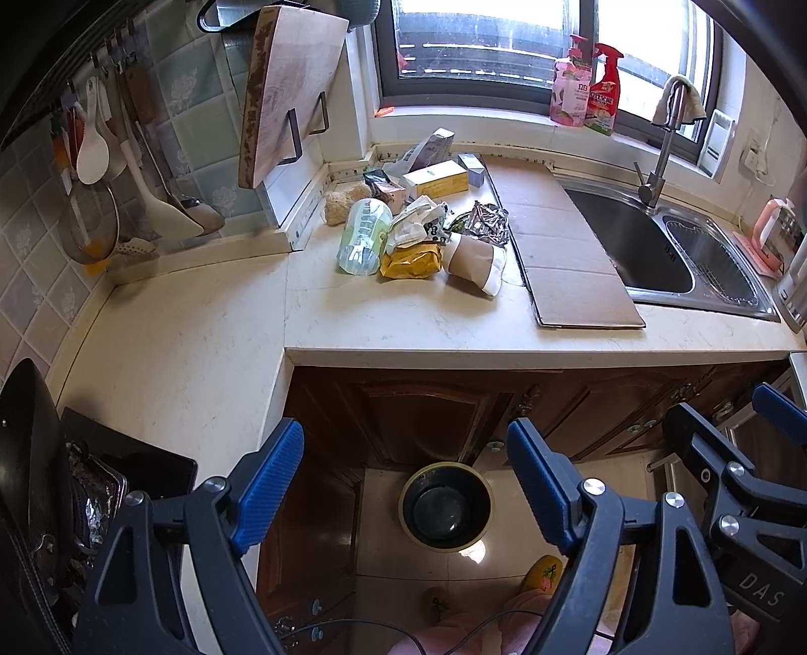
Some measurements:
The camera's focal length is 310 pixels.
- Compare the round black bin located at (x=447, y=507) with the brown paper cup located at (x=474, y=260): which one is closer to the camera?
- The nearer one is the brown paper cup.
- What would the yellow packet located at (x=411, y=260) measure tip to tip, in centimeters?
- Best guess, 7.7 centimeters.
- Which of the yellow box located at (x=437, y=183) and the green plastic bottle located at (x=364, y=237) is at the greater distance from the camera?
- The yellow box, it's more distant.
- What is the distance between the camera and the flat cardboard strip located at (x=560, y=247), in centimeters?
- Maybe 41.9 centimeters.
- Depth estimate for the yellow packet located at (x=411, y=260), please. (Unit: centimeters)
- It's about 38.3 centimeters away.
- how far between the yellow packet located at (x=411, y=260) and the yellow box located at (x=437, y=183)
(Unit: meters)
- About 0.226 meters, straight-line.
